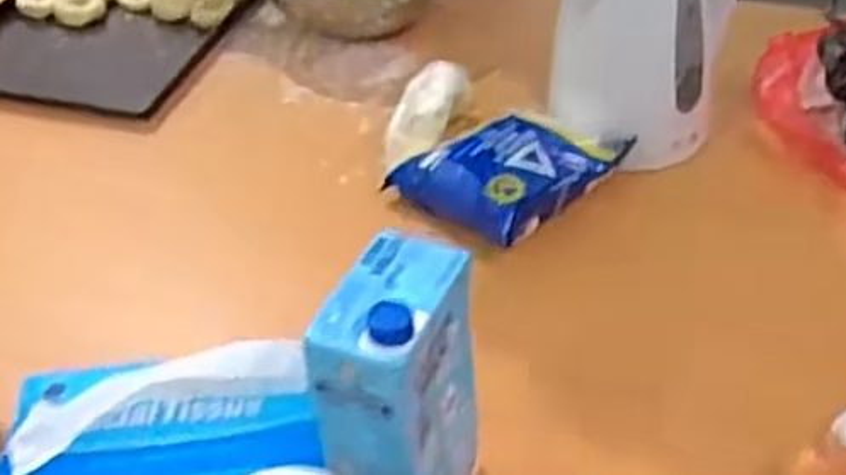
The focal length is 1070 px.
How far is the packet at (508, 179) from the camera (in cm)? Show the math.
Edge pixels: (381, 189), (635, 137)
True size ≈ 22.4 cm
Size in the image = √((635 − 381)² + (189 − 137)²) = 259 px
Distance = focal length × true size ÷ size in the image = 1070 × 22.4 ÷ 259 = 92.5 cm
